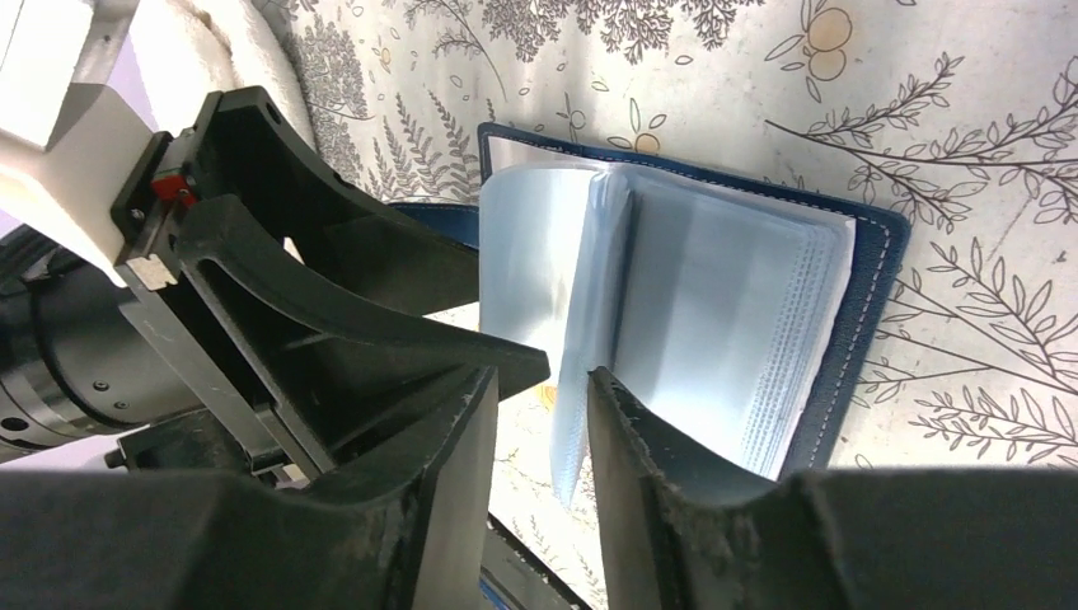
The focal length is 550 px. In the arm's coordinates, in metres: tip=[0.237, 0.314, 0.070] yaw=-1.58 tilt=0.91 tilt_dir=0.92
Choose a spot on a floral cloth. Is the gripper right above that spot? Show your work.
Floral cloth: pixel (885, 102)
Going straight down, the gripper lands at: (664, 320)
Error right in the image ≈ 0.051 m
Error up in the image ≈ 0.069 m
Image right, in the arm's axes = (cos(yaw), sin(yaw)) = (cos(-1.58), sin(-1.58)) = (-0.009, -1.000)
Image up, in the arm's axes = (-sin(yaw), cos(yaw)) = (1.000, -0.009)
Move = error right × image right + error up × image up = 0.051 × (-0.009, -1.000) + 0.069 × (1.000, -0.009) = (0.069, -0.052) m
New position = tip + move = (0.237, 0.314) + (0.069, -0.052) = (0.306, 0.262) m
Distance to move = √(0.069² + (-0.052)²) = 0.086 m
Lined up (within 0.02 m)? 0.086 ≥ 0.02, so no
